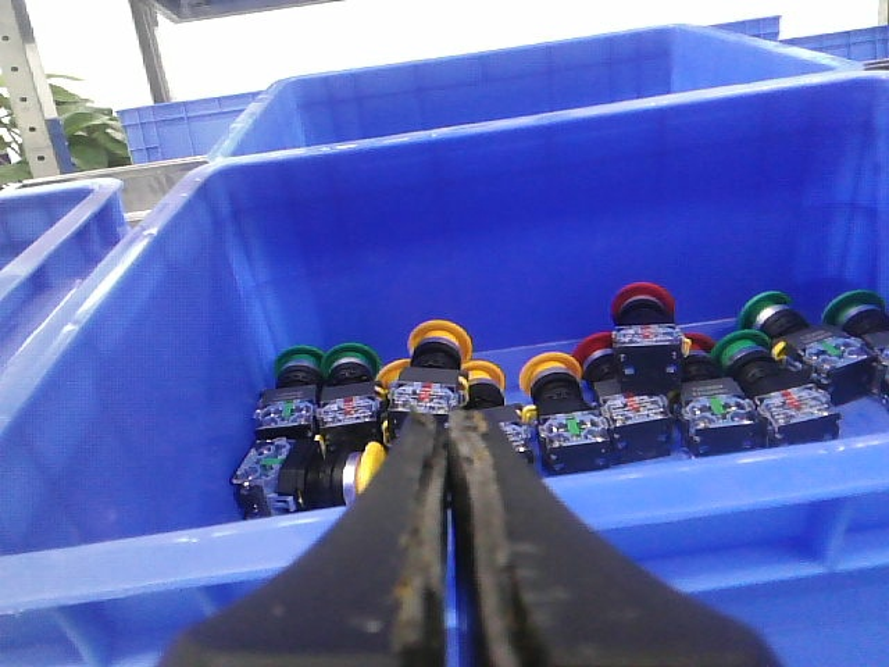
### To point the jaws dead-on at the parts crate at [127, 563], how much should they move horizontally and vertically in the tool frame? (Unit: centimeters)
The alignment correction needed for the parts crate at [127, 563] in the gripper frame is 7.2 centimeters left and 3.9 centimeters down.

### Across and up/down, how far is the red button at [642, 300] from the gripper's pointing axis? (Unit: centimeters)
To center the red button at [642, 300] on the tool axis, the gripper moves 12.3 centimeters right and 7.2 centimeters down.

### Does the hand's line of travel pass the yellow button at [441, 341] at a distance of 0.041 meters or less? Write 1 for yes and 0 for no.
0

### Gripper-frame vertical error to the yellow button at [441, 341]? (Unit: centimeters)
The gripper's vertical error to the yellow button at [441, 341], expressed in its own frame, is 8.5 centimeters down.

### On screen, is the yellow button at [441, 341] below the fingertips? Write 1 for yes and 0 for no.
0.

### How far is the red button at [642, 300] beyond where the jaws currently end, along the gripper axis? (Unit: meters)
I'd say 0.291 meters.

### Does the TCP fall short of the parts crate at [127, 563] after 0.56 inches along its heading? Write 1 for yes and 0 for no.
1

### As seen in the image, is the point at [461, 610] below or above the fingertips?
In the image, the point at [461, 610] is below the fingertips.

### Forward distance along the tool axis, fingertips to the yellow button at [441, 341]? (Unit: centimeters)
About 26.2 centimeters, forward only.

